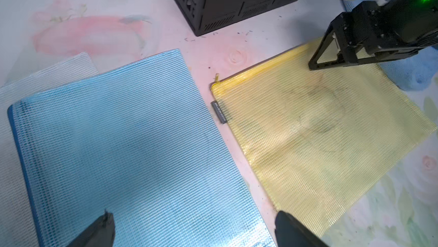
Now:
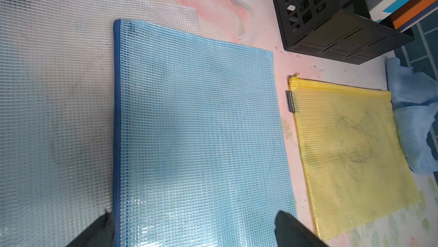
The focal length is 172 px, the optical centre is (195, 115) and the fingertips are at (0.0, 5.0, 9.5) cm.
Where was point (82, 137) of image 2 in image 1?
[6, 221]
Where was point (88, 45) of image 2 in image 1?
out of view
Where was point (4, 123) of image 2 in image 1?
out of view
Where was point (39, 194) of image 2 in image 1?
out of view
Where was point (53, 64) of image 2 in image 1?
out of view
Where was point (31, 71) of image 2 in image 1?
out of view
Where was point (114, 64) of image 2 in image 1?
[18, 145]
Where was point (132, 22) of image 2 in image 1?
[23, 101]
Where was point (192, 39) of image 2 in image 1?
[88, 83]
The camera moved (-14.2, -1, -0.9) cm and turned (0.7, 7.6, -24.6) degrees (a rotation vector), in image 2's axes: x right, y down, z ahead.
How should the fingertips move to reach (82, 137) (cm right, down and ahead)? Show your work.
In image 1: (6, 221)
Lens distortion: small
Corrected for the turn = (6, 221) rotated by (-0.7, -7.6, 24.6) degrees = (-91, 133)
Disparity in x = -91 - 82 = -173 px
Pixels from centre = -91 - 195 = -286 px
Depth = (focal length · move right - pixels from centre · move ahead) / disparity = (172 · (-14.2) - (-286) · (-0.9)) / (-173) = (-2442.4 - 257.4) / (-173) = -2699.8 / (-173) = 15.6 cm
Right of the camera ≈ -10.3 cm
Down from the camera ≈ 1.8 cm
From the fingertips = (right, down, depth) - fingertips = (-10.3, 1.8, 15.6) - (0.0, 5.0, 9.5) = (-10.3, -3.2, 6.1) cm
Is that point where the fingertips would close? no
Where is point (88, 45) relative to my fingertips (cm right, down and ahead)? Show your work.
In image 1: out of view, so can't triangulate
Depth ≈ 17.8 cm
Right of the camera ≈ -11.1 cm
Down from the camera ≈ -6.8 cm
From the fingertips = (right, down, depth) - fingertips = (-11.1, -6.8, 17.8) - (0.0, 5.0, 9.5) = (-11.1, -11.8, 8.3) cm
Is that point where the fingertips would close? no
